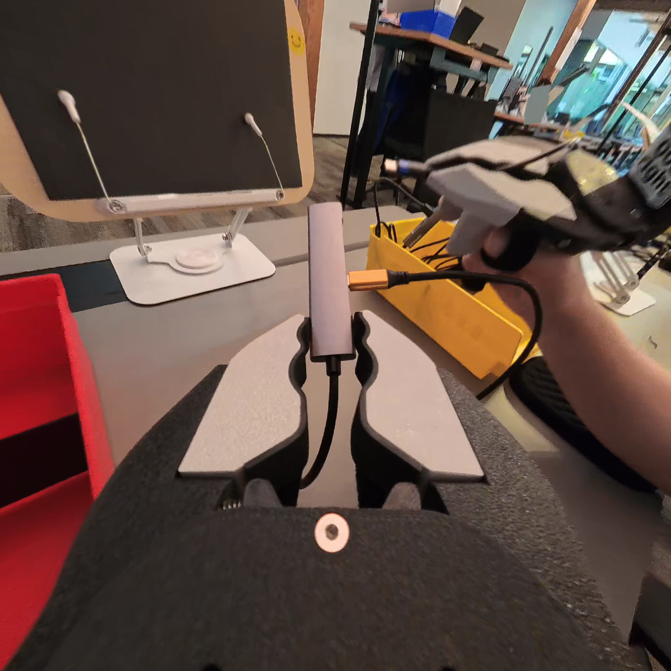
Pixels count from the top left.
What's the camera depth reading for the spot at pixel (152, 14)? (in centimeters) around 27.3 centimeters
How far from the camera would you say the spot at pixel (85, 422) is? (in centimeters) around 17.2 centimeters
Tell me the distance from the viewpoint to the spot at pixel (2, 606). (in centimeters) around 17.8 centimeters
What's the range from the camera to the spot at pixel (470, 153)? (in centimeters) around 17.2 centimeters
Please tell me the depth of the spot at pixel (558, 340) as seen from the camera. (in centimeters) around 26.4 centimeters
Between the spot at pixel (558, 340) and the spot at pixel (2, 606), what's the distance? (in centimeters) around 46.0 centimeters
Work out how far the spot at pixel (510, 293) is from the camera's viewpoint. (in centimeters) around 24.5 centimeters
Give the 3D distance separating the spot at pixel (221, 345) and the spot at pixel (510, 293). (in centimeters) around 32.5 centimeters
